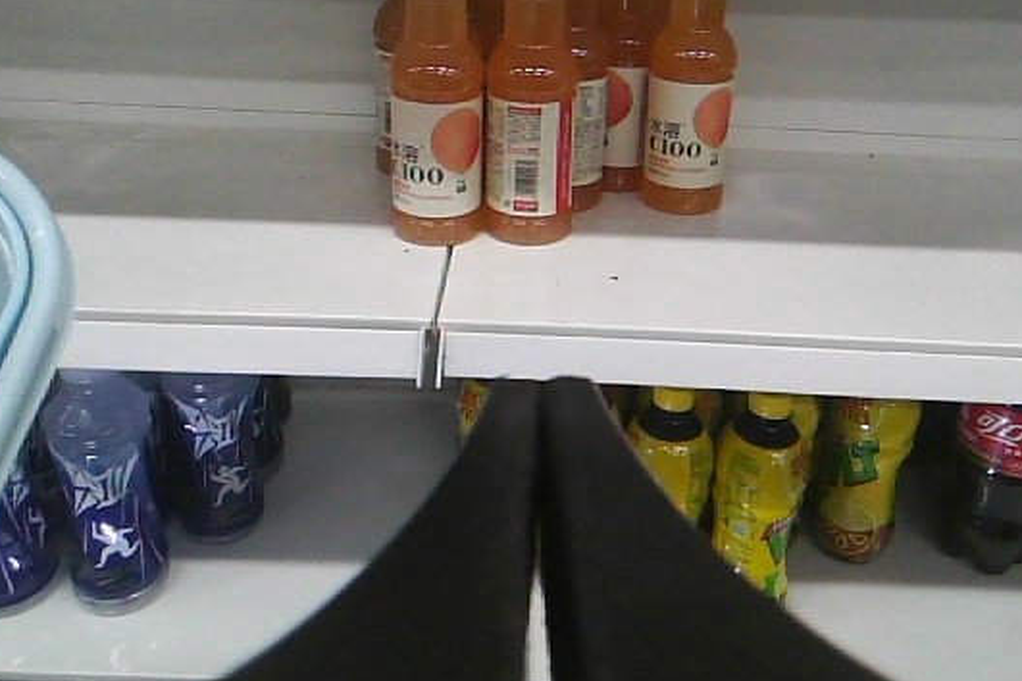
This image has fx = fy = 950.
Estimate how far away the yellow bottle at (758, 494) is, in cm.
67.9
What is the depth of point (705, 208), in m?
0.734
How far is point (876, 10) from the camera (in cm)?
82.6
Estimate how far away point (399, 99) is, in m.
0.632
